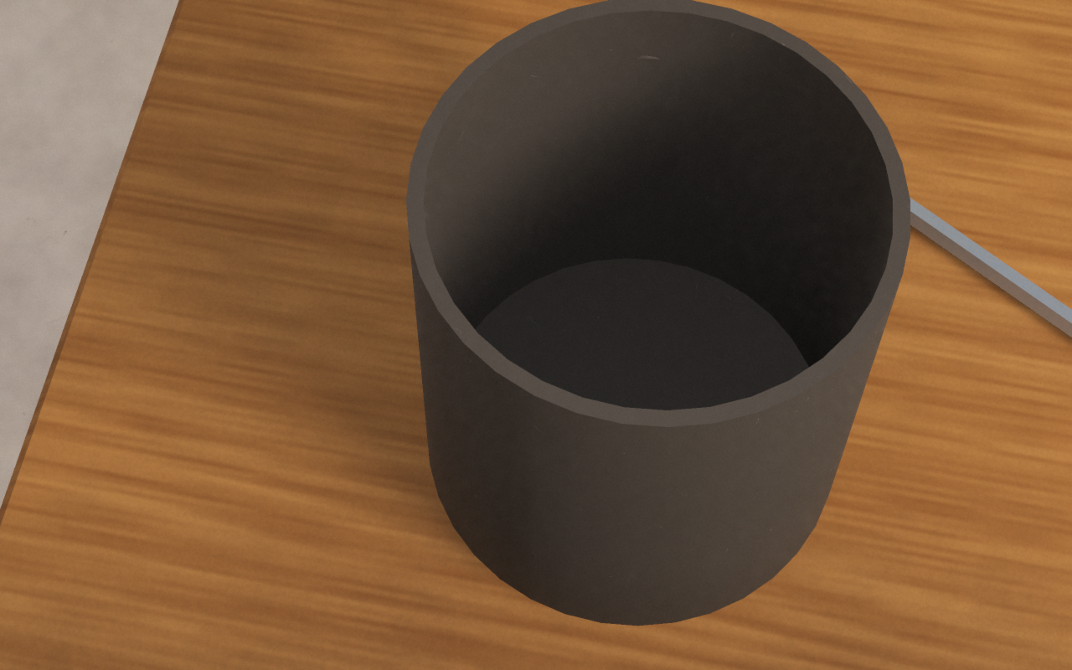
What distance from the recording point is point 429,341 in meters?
0.358

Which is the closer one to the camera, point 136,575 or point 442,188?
point 442,188

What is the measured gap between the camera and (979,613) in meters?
0.411

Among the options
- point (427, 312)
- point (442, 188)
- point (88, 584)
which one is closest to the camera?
point (427, 312)

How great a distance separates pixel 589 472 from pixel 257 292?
12.5 centimetres

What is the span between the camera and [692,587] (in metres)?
0.394

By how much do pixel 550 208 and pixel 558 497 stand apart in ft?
0.263

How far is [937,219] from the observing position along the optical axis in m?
0.450

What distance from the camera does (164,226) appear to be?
453mm

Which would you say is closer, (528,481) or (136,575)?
(528,481)

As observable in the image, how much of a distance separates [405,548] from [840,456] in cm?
9.1

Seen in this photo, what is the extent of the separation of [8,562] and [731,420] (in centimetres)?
16.7

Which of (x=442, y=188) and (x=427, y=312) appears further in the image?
(x=442, y=188)

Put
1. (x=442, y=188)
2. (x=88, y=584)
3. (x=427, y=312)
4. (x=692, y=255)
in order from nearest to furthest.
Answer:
(x=427, y=312)
(x=442, y=188)
(x=88, y=584)
(x=692, y=255)

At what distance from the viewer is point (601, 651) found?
40.7 centimetres

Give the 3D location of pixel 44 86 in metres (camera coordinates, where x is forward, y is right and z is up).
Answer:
(1.419, -0.344, 0.174)

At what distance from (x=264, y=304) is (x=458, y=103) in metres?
0.103

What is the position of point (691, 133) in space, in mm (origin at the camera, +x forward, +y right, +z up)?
(400, 31, 40)

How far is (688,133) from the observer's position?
1.313ft

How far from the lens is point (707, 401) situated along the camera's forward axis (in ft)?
1.408

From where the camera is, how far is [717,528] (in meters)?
0.370

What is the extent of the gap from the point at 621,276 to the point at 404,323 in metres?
0.048

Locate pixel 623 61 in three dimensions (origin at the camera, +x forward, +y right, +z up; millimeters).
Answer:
(381, 16, 51)
